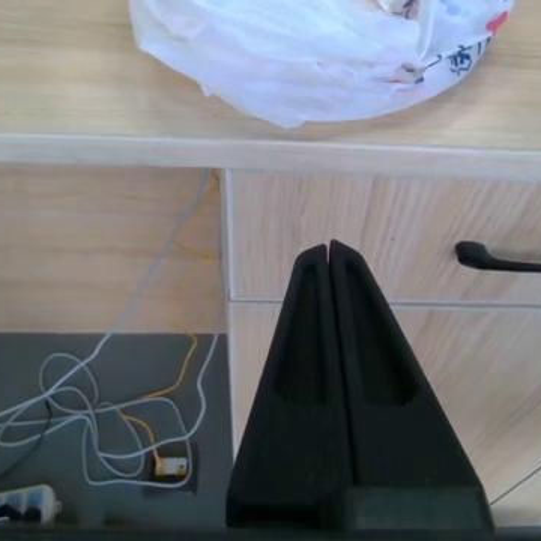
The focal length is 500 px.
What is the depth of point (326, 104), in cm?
26.9
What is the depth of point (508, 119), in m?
0.30
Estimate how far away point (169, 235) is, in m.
0.98
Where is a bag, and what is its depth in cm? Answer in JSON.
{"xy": [310, 51], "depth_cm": 25.6}
